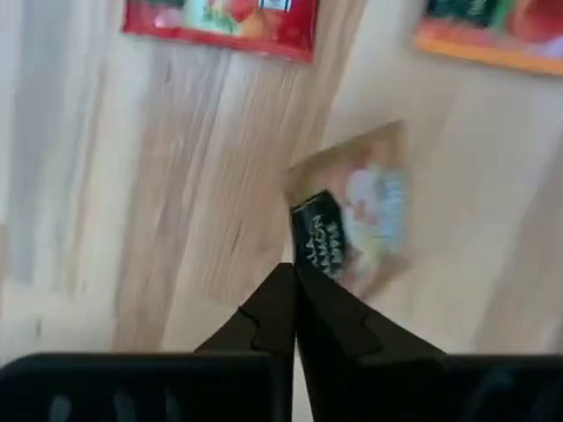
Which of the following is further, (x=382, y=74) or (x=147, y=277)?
(x=147, y=277)

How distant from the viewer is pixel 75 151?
17.1 centimetres

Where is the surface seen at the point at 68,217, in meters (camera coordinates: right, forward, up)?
(-0.104, 0.180, -0.003)

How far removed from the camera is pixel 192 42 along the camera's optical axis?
0.155 meters

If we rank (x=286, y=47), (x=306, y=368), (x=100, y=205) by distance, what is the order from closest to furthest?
(x=306, y=368), (x=286, y=47), (x=100, y=205)

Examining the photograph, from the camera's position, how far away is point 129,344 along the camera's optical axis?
0.660 ft

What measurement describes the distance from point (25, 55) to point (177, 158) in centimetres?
7.9

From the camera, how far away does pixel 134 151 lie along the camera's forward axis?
0.557 ft

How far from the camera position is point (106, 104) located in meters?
0.164

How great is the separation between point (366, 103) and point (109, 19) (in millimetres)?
112

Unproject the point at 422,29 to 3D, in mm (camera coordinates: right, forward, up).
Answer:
(54, 149, 70)

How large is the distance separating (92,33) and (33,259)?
11.6 centimetres

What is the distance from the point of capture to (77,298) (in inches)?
7.63

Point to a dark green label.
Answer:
(319, 231)

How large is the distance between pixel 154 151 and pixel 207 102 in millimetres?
33

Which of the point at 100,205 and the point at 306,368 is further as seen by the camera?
the point at 100,205

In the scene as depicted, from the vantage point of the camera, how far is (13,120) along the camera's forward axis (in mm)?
167

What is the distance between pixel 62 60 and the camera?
0.159 metres
